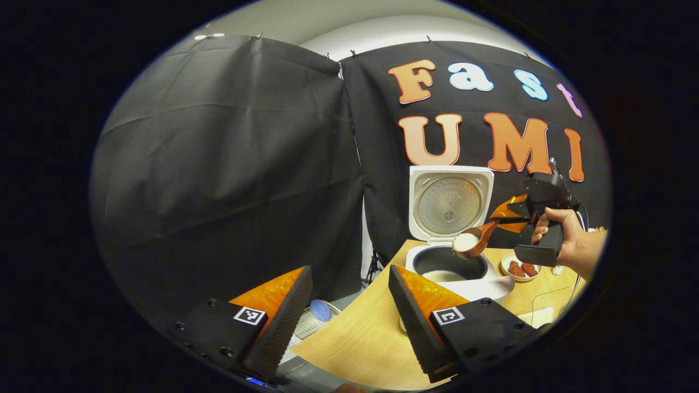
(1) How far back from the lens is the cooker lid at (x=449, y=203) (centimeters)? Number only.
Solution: 43.5
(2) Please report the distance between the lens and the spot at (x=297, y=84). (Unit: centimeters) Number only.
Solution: 64.5
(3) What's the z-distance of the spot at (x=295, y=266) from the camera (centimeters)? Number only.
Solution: 69.2
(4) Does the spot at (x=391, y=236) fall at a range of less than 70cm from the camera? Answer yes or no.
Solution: no
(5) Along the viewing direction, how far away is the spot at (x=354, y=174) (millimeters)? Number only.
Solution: 1040
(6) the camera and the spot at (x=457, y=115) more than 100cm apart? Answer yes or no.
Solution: no
